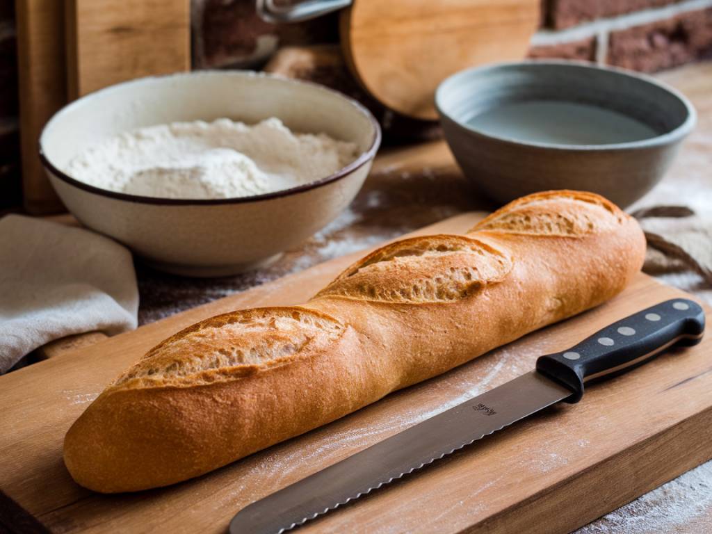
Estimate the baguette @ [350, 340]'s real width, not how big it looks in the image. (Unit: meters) That'd be about 0.082 meters.
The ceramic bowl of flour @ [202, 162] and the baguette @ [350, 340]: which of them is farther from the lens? The ceramic bowl of flour sits farther back.
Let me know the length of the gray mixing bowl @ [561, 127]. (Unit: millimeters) It measures roughly 225 millimeters.
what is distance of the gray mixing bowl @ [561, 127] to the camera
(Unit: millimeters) Approximately 1196 millimeters.
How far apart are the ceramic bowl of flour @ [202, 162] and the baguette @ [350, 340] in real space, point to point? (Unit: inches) About 9.0 inches apart.
